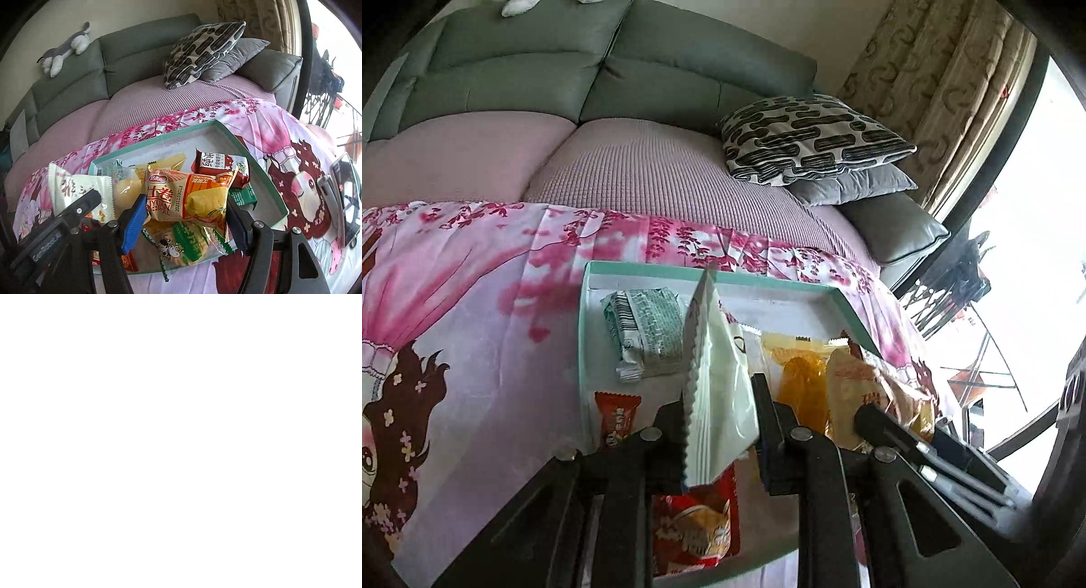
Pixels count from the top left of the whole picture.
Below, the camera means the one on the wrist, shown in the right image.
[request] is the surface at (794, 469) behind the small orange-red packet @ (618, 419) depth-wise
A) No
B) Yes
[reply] A
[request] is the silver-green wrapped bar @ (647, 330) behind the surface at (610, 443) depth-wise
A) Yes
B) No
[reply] A
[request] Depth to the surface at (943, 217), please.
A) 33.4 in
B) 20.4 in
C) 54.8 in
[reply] A
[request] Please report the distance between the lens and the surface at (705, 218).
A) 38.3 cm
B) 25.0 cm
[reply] A
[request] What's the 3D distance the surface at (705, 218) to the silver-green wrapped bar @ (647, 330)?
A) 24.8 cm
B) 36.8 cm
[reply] A
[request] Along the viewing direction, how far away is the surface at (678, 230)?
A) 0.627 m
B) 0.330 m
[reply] B
